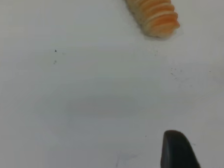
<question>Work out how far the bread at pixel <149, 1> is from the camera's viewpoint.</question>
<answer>49.4 cm</answer>
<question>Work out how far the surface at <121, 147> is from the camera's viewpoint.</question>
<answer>43.3 cm</answer>
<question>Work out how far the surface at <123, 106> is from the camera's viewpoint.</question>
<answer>46.1 cm</answer>
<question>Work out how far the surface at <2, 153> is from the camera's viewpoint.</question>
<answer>42.9 cm</answer>
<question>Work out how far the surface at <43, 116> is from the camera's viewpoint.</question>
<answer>45.5 cm</answer>
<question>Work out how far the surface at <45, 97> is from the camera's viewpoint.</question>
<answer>46.8 cm</answer>
